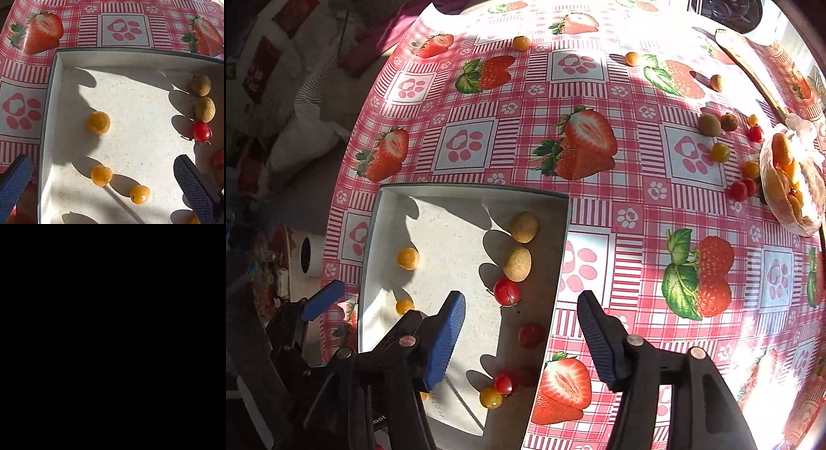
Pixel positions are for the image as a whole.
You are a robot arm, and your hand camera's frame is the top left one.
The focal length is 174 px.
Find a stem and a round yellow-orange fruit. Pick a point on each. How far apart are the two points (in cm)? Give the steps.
Stem: pixel (209, 142), depth ≈ 17.7 cm
Round yellow-orange fruit: pixel (98, 122), depth ≈ 17.4 cm
Offset in the image plane ≈ 13.6 cm
Depth offset = 17.7 - 17.4 = 0.3 cm
Distance = √(offset in the image plane² + depth offset²) = √(13.6² + 0.3²) = 13.6 cm
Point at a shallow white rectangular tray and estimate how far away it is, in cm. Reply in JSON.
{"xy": [137, 57], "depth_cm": 19.1}
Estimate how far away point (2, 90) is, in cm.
18.0
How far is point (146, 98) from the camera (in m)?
0.197
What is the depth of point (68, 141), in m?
0.186
